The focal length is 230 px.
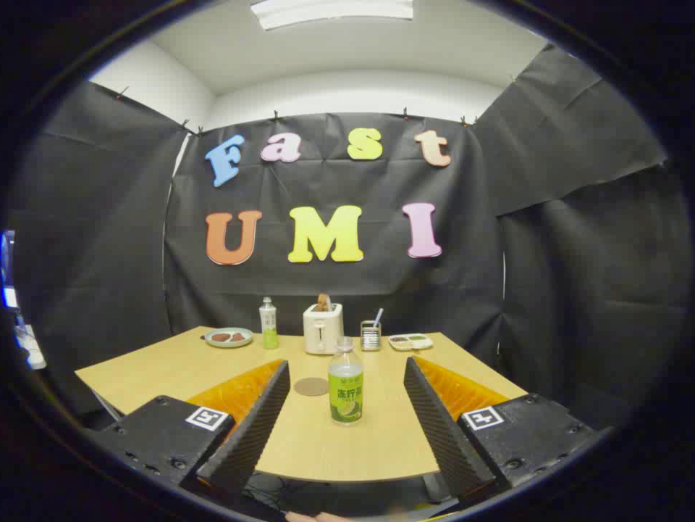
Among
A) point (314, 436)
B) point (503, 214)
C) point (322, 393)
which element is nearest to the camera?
point (314, 436)

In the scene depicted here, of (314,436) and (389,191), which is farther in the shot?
(389,191)

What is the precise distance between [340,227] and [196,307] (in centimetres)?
89.0

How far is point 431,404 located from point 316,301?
0.961 metres

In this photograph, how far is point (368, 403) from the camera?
407 millimetres

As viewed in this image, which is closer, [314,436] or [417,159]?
[314,436]

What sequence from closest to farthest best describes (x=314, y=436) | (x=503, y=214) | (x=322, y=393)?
(x=314, y=436) → (x=322, y=393) → (x=503, y=214)

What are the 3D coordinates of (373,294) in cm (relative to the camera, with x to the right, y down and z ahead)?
(11.4, 17.1, 102.1)

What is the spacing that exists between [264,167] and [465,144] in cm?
116.3

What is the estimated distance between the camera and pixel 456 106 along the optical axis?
3.733ft

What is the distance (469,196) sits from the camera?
1053 mm

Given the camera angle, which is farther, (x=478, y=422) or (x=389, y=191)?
(x=389, y=191)

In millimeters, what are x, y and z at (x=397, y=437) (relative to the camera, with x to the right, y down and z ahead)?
(83, 341, 274)

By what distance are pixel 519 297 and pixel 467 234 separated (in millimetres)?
439

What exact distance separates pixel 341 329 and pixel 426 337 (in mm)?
333

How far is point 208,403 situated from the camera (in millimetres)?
73

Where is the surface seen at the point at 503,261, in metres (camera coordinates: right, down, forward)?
(0.782, -0.003, 0.982)

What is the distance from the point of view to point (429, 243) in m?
1.040

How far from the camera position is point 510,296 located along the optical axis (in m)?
0.913

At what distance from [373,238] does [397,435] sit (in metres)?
0.907

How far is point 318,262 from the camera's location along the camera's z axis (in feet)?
3.439

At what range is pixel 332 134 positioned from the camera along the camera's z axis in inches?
44.11

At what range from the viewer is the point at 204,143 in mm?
1116
